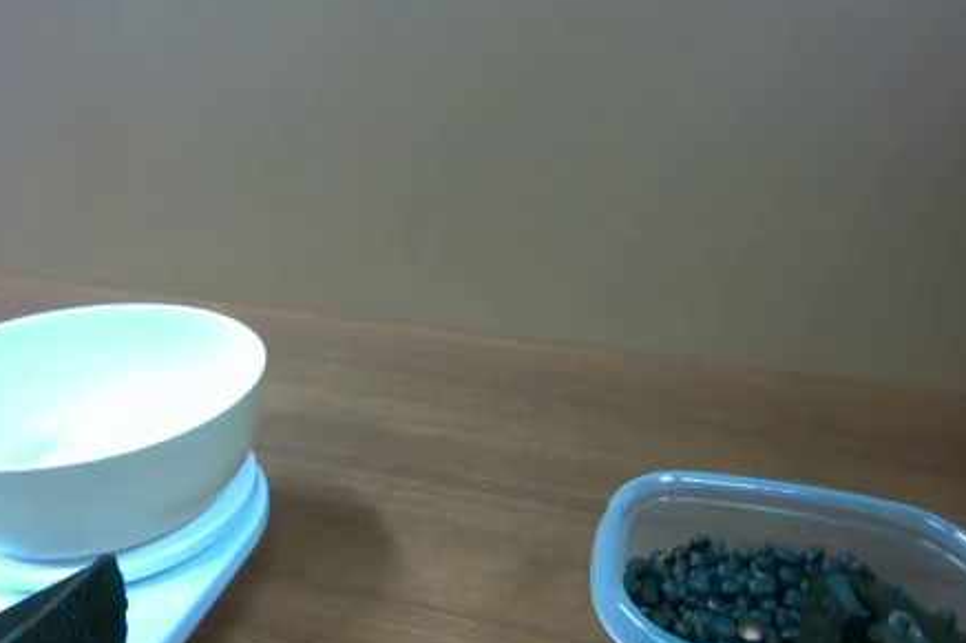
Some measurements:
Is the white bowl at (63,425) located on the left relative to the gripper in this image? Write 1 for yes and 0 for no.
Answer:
1
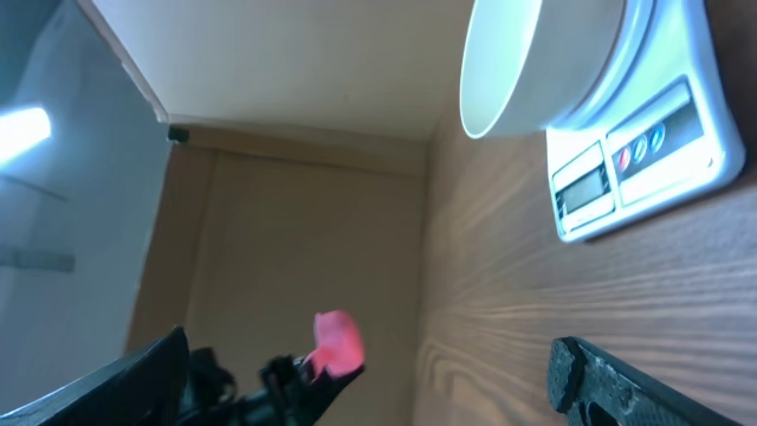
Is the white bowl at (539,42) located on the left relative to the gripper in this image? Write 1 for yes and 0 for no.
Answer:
0
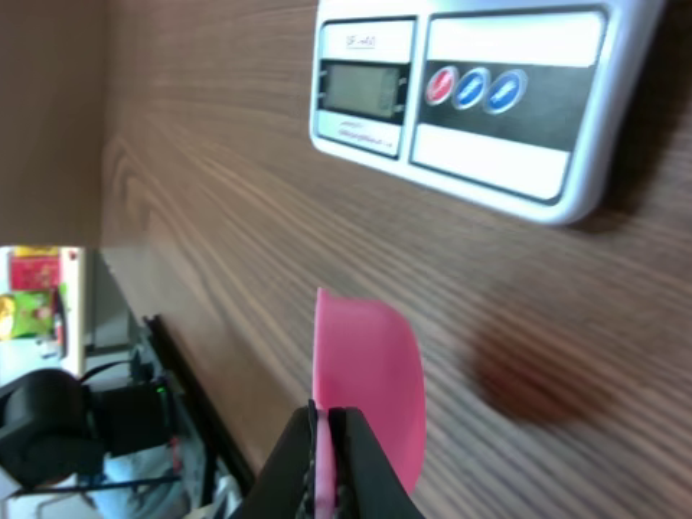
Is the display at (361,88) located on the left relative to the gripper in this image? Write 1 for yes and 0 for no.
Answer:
0
